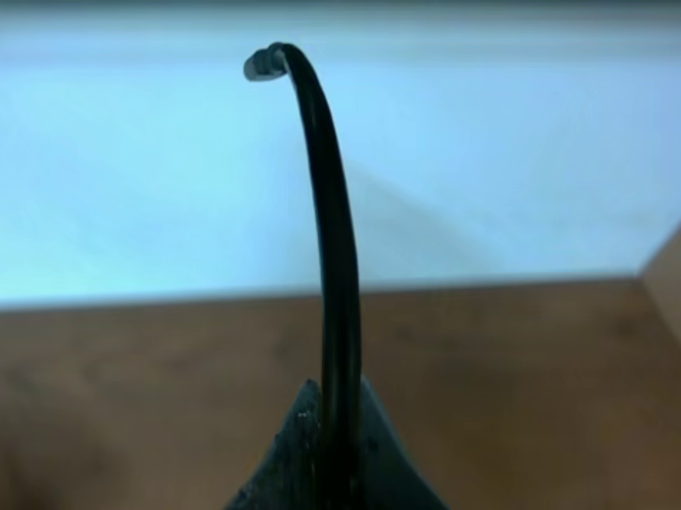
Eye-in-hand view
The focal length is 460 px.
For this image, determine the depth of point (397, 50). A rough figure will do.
About 41 cm.
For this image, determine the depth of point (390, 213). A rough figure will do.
About 56 cm.
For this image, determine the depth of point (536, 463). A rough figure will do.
About 54 cm.
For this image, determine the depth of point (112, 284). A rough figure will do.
About 60 cm.
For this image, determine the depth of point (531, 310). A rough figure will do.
About 68 cm.
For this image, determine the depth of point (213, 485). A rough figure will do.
About 50 cm.
